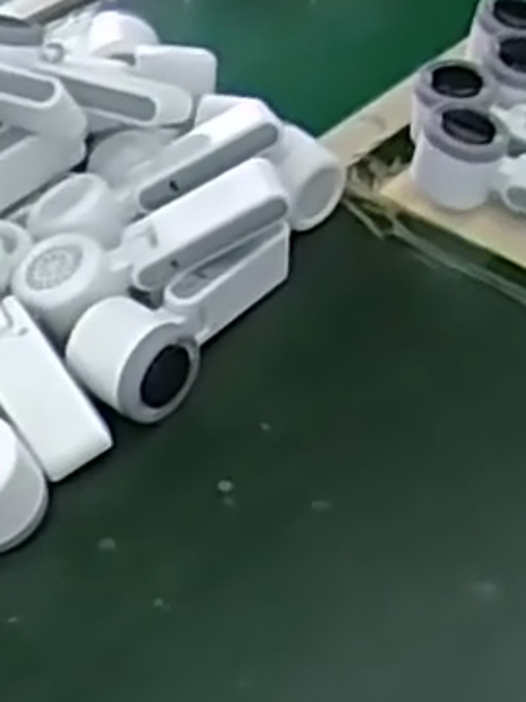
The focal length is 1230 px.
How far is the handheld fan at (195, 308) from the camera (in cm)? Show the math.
Endpoints: (282, 221), (120, 414)
Physical size ≈ 14.7 cm
Size in pixels = √((282 − 120)² + (414 − 221)²) = 252 px
Distance = focal length × physical size ÷ size in pixels = 1230 × 14.7 ÷ 252 = 71.8 cm
